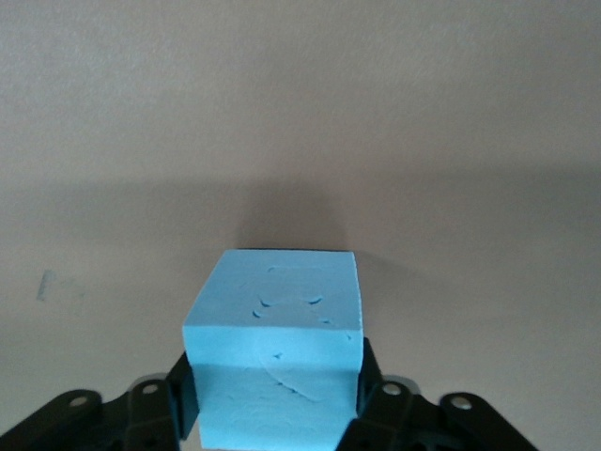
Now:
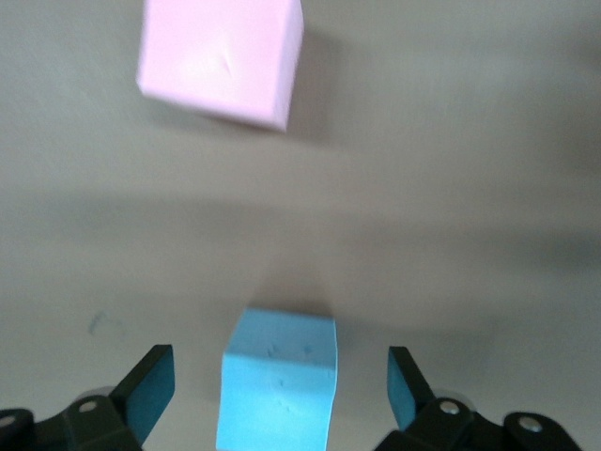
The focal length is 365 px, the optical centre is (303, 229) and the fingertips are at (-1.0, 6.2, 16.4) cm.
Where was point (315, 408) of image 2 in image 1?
[334, 386]
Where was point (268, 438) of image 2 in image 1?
[272, 431]
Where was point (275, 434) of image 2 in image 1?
[281, 427]
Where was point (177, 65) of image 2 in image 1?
out of view
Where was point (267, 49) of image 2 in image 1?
out of view
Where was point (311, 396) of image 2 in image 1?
[325, 370]
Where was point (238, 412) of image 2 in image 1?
[224, 400]
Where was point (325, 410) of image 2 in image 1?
[349, 387]
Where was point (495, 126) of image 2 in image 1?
out of view
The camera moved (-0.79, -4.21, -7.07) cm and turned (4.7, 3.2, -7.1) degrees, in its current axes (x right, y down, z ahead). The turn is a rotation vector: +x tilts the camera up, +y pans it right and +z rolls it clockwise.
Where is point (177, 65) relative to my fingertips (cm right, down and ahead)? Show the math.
Same point in image 1: out of view, so can't triangulate
Estimated depth ≈ 15.8 cm
Right of the camera = (x - centre x) × depth / focal length = (177 - 303) × 15.8 / 365 = -5.5 cm
Down from the camera = (y - centre y) × depth / focal length = (65 - 229) × 15.8 / 365 = -7.1 cm
From the fingertips = (right, down, depth) - fingertips = (-5.5, -7.1, 15.8) - (-1.0, 6.2, 16.4) = (-4.5, -13.3, -0.6) cm
If I closed now, would that point be between the fingertips? no
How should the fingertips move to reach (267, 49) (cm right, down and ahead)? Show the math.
Same point in image 1: out of view, so can't triangulate
Estimated depth ≈ 15.5 cm
Right of the camera = (x - centre x) × depth / focal length = (267 - 303) × 15.5 / 365 = -1.5 cm
Down from the camera = (y - centre y) × depth / focal length = (49 - 229) × 15.5 / 365 = -7.6 cm
From the fingertips = (right, down, depth) - fingertips = (-1.5, -7.6, 15.5) - (-1.0, 6.2, 16.4) = (-0.5, -13.8, -0.9) cm
If I closed now, would that point be between the fingertips? no
